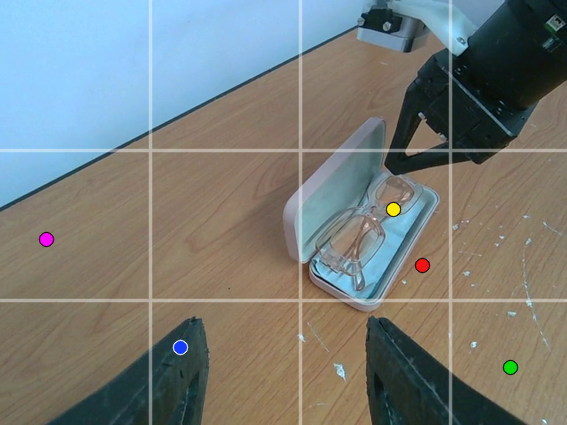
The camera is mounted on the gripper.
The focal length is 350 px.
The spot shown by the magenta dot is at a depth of 36 cm.
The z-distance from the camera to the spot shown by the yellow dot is 34 cm.
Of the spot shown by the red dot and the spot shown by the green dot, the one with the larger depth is the spot shown by the red dot.
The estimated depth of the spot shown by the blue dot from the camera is 8 cm.
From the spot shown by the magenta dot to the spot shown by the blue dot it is 36 cm.
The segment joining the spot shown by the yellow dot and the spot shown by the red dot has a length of 6 cm.
